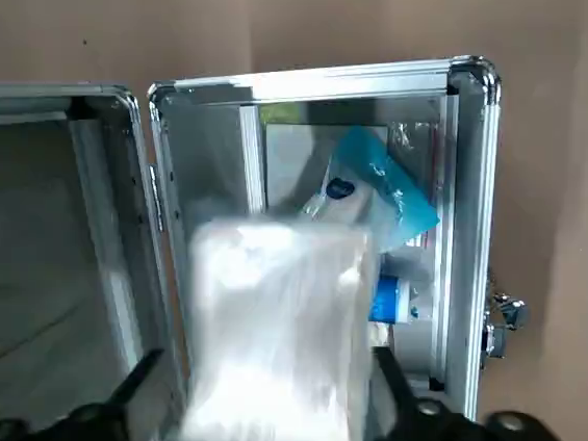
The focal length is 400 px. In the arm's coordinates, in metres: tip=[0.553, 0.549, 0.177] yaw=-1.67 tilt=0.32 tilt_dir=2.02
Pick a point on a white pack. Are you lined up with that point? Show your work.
White pack: at (279, 328)
Spot straight below the gripper: (284, 335)
Gap right in the image ≈ -0.002 m
Gap up in the image ≈ 0.003 m
Image right, in the arm's axes = (cos(yaw), sin(yaw)) = (cos(-1.67), sin(-1.67)) = (-0.099, -0.995)
Image up, in the arm's axes = (-sin(yaw), cos(yaw)) = (0.995, -0.099)
Move = gap right × image right + gap up × image up = -0.002 × (-0.099, -0.995) + 0.003 × (0.995, -0.099) = (0.003, 0.002) m
Goal = tip + move = (0.553, 0.549) + (0.003, 0.002) = (0.556, 0.551) m
Length of the move = √(0.003² + 0.002²) = 0.004 m
Lined up (within 0.02 m)? 0.004 < 0.02, so yes
